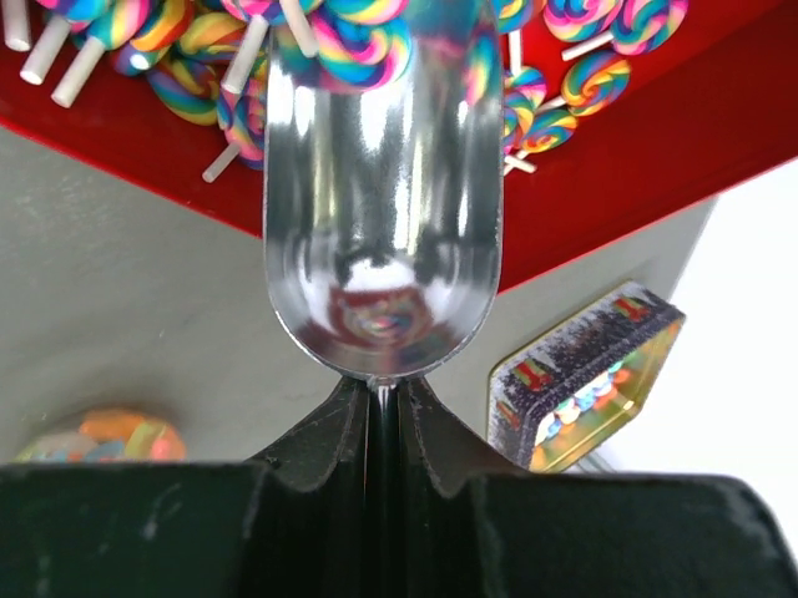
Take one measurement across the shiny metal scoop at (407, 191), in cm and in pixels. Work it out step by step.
Real span ≈ 5.6 cm
Endpoints: (266, 189), (500, 193)
Span in pixels = √((500 - 266)² + (193 - 189)²) = 234 px
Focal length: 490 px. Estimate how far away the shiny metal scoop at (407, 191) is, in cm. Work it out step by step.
Distance from the camera = focal length × real span / span in pixels = 490 × 5.6 / 234 = 11.7 cm
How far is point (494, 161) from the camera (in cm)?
11.9
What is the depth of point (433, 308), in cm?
11.7
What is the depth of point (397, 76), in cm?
10.6
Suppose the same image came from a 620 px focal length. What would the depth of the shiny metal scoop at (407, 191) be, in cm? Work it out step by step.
Distance from the camera = focal length × real span / span in pixels = 620 × 5.6 / 234 = 14.8 cm
